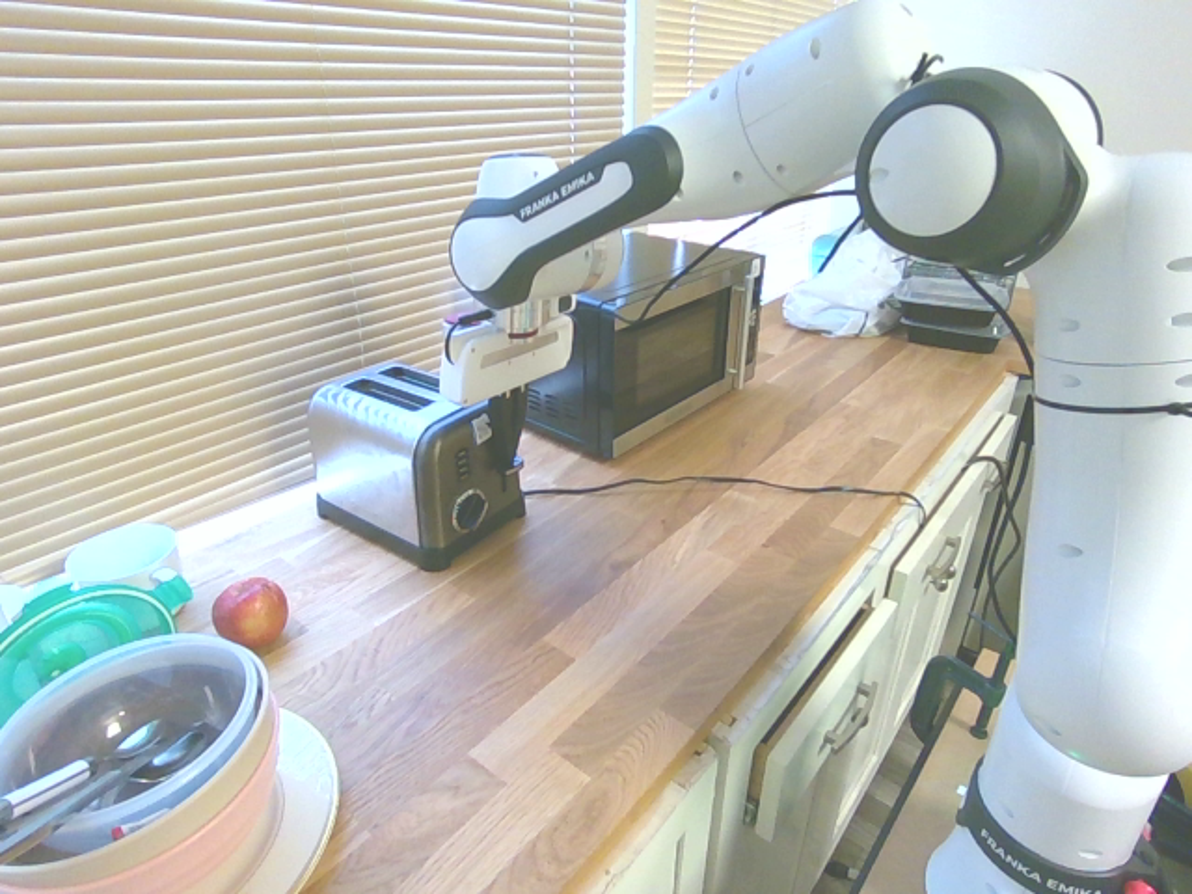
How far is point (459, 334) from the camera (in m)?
0.790
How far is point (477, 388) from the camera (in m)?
0.820
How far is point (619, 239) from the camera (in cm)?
74.3
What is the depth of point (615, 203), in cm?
58.0
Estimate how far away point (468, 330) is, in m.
0.800
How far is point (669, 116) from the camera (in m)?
0.564
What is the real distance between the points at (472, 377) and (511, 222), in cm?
20.9
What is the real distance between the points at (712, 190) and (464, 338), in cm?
32.8
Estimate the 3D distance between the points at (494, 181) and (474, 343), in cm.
16.4
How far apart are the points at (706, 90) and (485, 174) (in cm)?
28.8
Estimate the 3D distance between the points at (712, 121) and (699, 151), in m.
0.022
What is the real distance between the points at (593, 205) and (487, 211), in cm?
11.6
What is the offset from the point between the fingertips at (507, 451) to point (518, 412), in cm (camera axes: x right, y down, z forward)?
1.6, -4.7, -2.5
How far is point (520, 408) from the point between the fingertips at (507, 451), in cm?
6.0
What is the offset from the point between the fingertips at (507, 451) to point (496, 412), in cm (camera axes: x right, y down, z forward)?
-0.9, -4.6, -3.8
